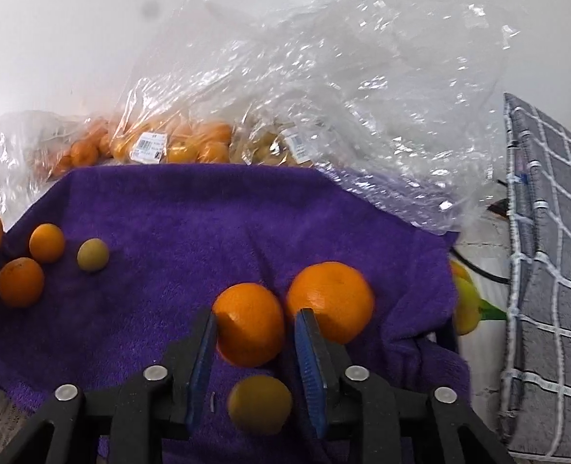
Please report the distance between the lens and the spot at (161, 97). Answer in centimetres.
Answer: Its depth is about 31.6 cm.
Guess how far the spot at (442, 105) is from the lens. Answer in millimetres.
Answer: That's 185 mm.
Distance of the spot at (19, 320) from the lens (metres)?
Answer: About 0.149 m.
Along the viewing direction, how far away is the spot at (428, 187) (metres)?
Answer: Roughly 0.190 m.
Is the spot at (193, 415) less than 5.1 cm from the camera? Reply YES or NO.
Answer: NO.
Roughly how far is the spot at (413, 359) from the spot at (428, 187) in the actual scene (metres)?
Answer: approx 0.116 m
